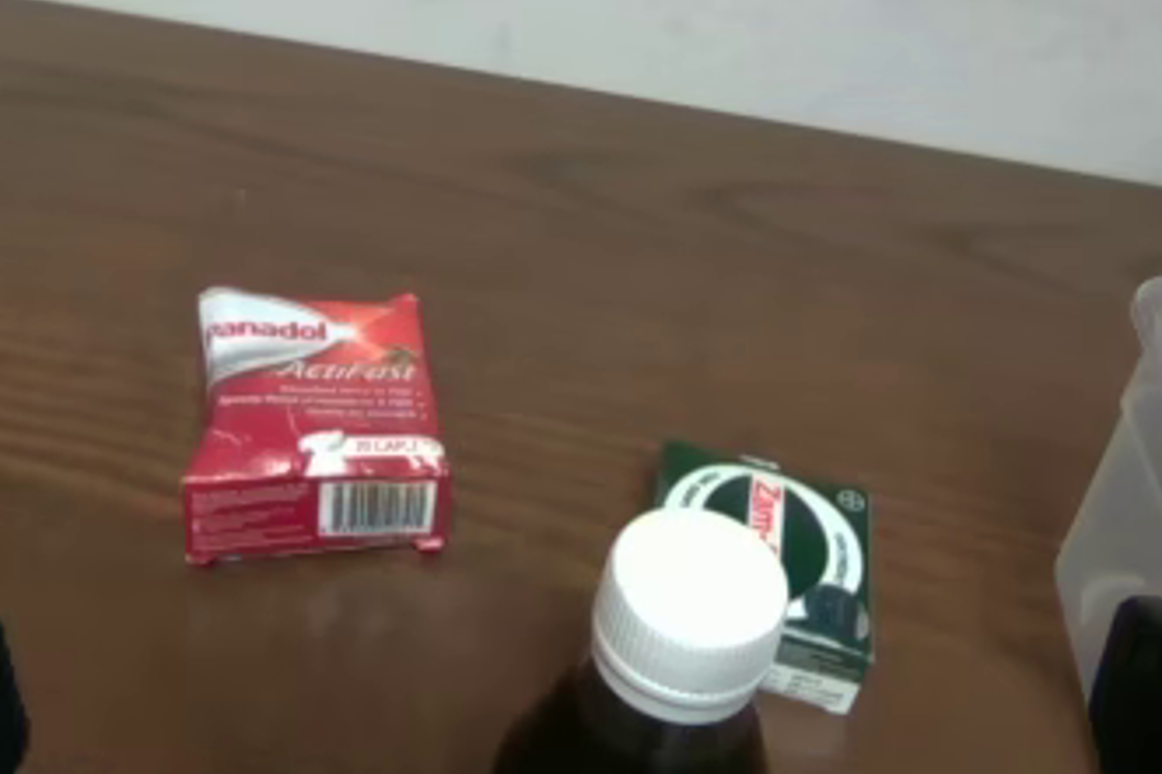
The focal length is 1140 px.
the white cap, width
(Unit: centimetres)
=> roughly 2.8 centimeters
